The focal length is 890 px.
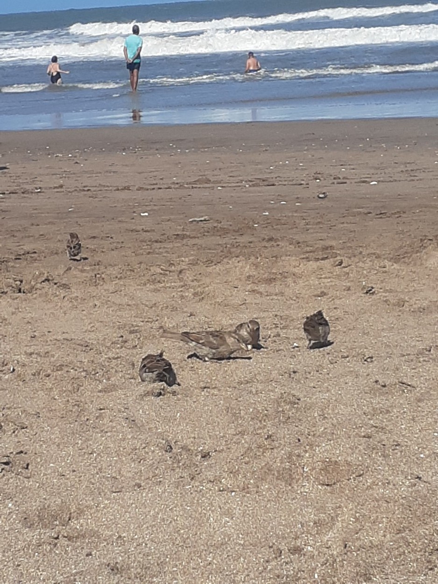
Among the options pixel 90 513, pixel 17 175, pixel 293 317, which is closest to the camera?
pixel 90 513

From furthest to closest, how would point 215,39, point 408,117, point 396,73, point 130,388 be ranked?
1. point 215,39
2. point 396,73
3. point 408,117
4. point 130,388

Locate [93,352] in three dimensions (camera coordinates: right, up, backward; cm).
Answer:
(-81, -39, -570)

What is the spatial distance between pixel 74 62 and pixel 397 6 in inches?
1246

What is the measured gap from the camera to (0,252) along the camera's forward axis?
807cm

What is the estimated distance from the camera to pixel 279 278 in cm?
710

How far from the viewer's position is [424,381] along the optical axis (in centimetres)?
509

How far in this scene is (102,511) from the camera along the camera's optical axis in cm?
393

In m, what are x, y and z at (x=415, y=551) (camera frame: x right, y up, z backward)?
(0.79, -1.04, -3.57)

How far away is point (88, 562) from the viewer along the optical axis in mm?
3566

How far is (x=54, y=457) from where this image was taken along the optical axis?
4395 millimetres

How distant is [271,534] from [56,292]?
12.1 feet

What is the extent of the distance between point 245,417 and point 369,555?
1.32 m

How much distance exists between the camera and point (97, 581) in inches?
136

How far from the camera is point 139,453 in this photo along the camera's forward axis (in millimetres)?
4402

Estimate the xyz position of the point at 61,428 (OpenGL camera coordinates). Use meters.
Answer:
(-0.83, -0.72, -4.67)

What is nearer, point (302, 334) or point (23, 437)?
point (23, 437)

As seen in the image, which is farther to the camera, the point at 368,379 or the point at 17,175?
the point at 17,175

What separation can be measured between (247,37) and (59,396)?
1458 inches

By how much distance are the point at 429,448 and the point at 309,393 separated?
859mm

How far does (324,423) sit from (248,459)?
0.55 meters

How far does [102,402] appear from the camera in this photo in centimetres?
495
